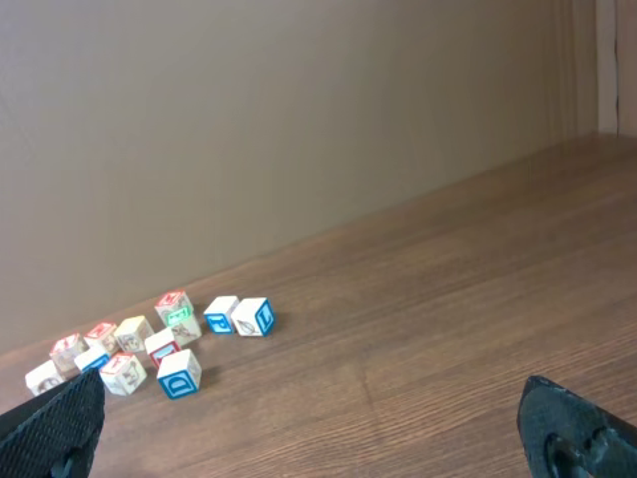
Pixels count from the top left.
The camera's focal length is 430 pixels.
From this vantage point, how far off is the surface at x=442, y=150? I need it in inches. about 25 inches
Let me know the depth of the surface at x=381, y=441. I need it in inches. about 12 inches
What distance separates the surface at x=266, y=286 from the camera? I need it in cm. about 55 centimetres
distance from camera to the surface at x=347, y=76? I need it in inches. about 23 inches
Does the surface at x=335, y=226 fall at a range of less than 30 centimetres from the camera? no
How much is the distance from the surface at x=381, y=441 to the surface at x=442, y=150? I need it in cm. about 46 centimetres
